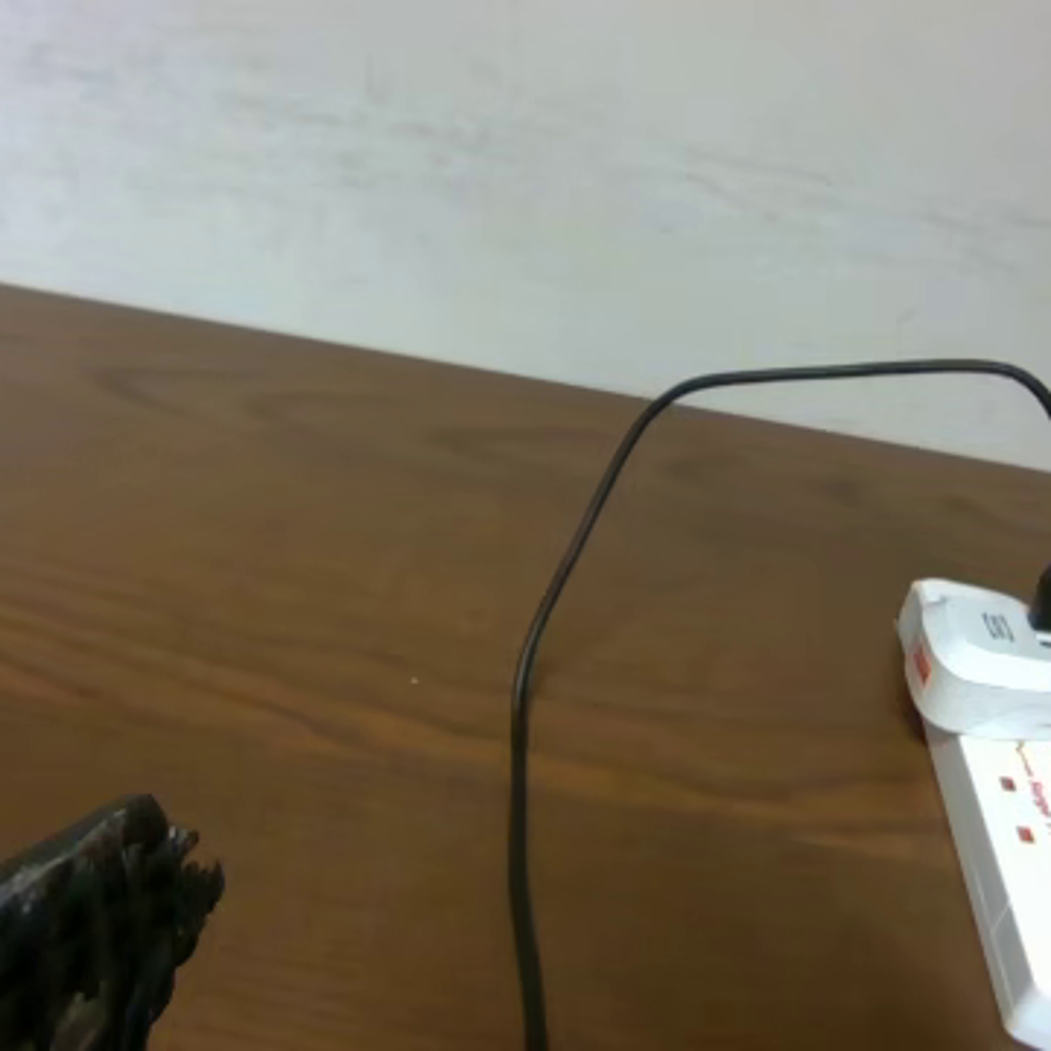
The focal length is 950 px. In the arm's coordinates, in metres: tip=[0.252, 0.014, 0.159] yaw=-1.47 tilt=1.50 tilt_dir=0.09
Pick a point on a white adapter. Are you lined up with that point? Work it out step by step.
White adapter: at (1020, 684)
Where the gripper would land if lowered vertically: below the picture
Gap right in the picture ≈ 0.153 m
Gap up in the picture ≈ 0.199 m
Picture right, in the arm's axes = (cos(yaw), sin(yaw)) = (cos(-1.47), sin(-1.47)) = (0.101, -0.995)
Picture up, in the arm's axes = (-sin(yaw), cos(yaw)) = (0.995, 0.101)
Move = gap right · picture right + gap up · picture up = 0.153 · (0.101, -0.995) + 0.199 · (0.995, 0.101) = (0.213, -0.132) m
Goal = tip + move = (0.252, 0.014) + (0.213, -0.132) = (0.465, -0.118) m
Length of the move = √(0.213² + (-0.132)²) = 0.251 m
Lined up (within 0.02 m)? 0.251 ≥ 0.02, so no
